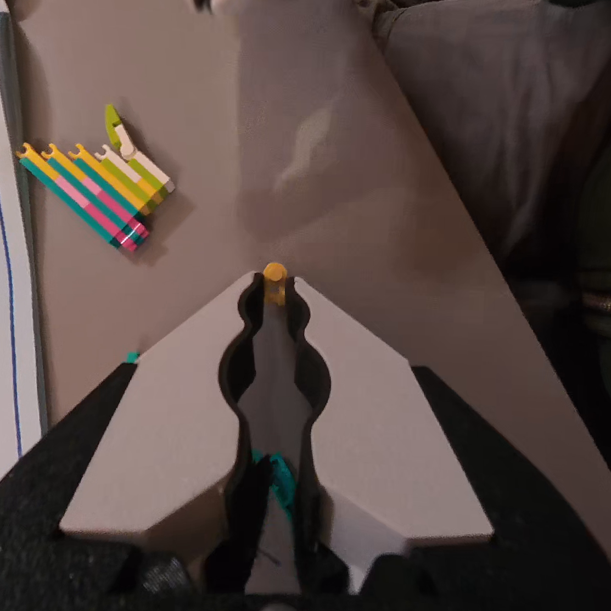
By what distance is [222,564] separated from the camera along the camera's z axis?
14.2cm

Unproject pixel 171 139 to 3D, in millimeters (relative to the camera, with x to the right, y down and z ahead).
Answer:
(-53, -64, 172)

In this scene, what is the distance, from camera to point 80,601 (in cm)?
5.2

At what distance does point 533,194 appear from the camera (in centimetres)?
29.8

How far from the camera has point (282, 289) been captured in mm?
152

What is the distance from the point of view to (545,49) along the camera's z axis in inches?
11.30

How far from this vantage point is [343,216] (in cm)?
16.7

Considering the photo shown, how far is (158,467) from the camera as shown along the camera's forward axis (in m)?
0.07

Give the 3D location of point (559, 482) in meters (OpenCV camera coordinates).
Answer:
(0.084, 0.059, 0.151)

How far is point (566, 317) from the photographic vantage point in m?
0.26

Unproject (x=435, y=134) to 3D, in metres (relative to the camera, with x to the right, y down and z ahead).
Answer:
(0.082, -0.110, 0.300)

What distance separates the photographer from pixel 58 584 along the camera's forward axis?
0.176ft
